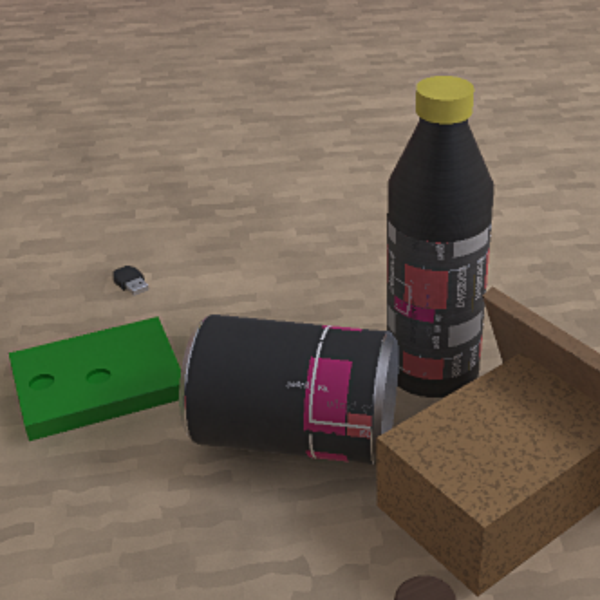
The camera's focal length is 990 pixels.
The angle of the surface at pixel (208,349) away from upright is 68°.
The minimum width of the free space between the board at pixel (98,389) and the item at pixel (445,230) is 123mm.
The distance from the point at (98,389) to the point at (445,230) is 230mm.
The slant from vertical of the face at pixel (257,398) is 31°.
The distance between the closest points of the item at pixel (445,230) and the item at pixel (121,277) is 181mm.
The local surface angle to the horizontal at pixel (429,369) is 90°.
